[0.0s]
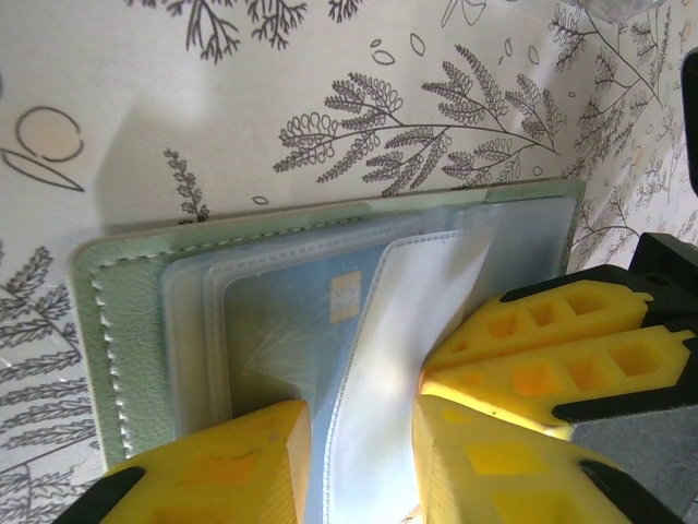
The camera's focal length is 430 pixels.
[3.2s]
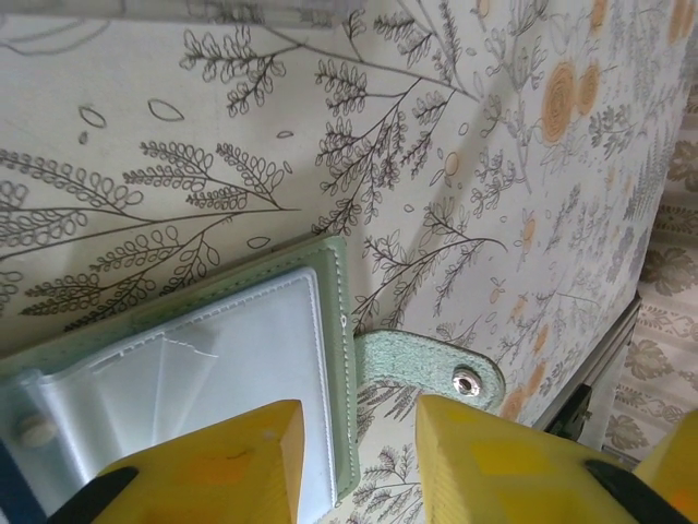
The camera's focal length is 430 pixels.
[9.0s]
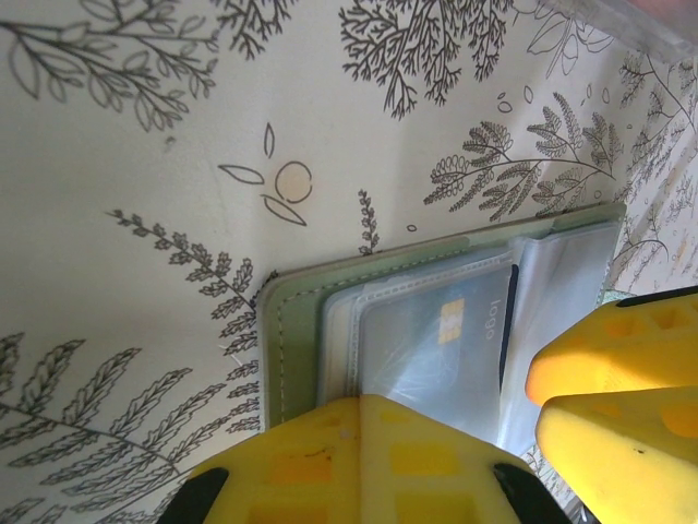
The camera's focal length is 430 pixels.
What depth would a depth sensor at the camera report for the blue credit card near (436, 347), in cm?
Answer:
10.7 cm
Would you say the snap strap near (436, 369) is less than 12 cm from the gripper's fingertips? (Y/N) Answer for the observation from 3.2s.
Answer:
Y
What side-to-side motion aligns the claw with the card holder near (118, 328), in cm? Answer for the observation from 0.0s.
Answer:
4.1 cm left
